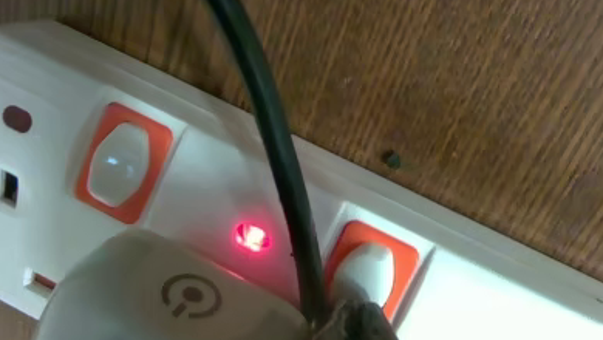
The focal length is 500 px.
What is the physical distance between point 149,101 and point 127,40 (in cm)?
2.9

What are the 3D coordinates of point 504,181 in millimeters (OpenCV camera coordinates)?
(45, 3, 108)

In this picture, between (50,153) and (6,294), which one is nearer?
(50,153)

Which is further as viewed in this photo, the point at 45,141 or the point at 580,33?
the point at 45,141

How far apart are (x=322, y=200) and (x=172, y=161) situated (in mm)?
32

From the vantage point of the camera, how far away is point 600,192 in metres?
0.10

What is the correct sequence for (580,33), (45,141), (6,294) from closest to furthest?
1. (580,33)
2. (45,141)
3. (6,294)

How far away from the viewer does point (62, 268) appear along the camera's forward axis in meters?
0.12

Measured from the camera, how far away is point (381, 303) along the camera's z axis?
101 millimetres

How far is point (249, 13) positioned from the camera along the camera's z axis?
0.11 meters

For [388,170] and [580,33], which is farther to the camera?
[388,170]

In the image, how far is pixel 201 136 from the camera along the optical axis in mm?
104

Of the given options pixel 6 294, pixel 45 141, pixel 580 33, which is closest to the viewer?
pixel 580 33

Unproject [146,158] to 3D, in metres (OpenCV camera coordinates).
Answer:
(-0.032, -0.003, 0.108)

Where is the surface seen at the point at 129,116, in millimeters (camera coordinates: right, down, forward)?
(-35, -11, 108)

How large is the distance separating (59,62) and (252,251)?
57 millimetres

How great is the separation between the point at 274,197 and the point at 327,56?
1.33 inches

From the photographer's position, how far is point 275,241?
0.10 m

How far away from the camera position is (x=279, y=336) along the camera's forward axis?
85 mm

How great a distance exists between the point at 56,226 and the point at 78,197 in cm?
1.1

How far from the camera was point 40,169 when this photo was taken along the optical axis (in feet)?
0.38

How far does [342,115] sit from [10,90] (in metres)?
0.07

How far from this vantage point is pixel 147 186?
0.11 metres
